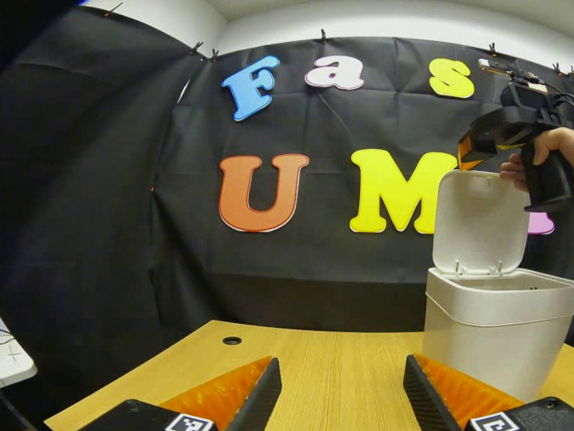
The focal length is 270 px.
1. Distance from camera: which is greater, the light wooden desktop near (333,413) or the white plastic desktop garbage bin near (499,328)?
light wooden desktop
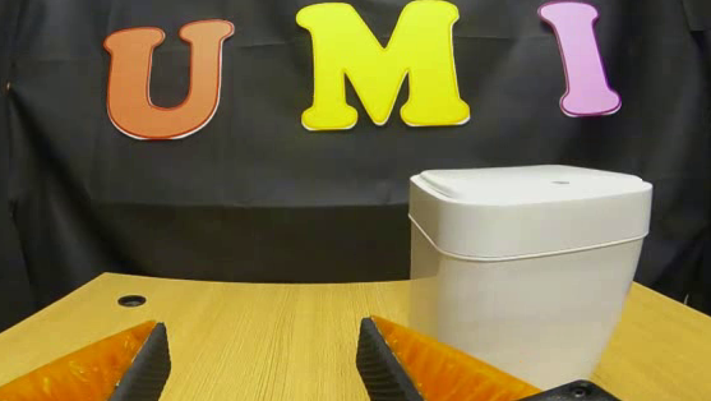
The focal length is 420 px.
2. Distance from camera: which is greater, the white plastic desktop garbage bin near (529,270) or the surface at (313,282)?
surface at (313,282)
